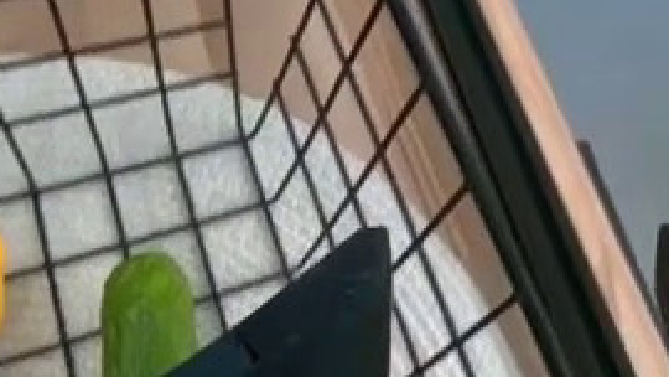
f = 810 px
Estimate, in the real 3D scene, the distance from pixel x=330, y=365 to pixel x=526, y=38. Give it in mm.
That's roughly 304 millimetres.
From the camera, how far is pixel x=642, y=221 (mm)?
Close to 1293 millimetres.
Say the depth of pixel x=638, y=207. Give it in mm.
It's roughly 1302 millimetres from the lens.
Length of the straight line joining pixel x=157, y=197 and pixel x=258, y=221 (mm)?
That's roughly 39 millimetres.
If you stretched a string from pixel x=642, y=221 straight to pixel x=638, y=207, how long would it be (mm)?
Estimated: 27 millimetres.
